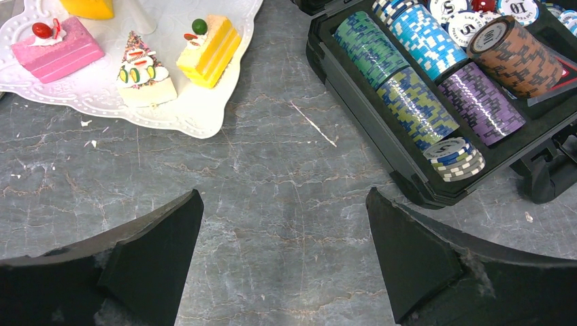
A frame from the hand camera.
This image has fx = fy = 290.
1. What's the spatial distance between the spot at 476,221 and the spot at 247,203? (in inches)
8.7
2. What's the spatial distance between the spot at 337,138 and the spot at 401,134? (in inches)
2.7
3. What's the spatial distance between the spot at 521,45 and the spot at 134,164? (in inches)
13.9
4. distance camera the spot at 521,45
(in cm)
23.4
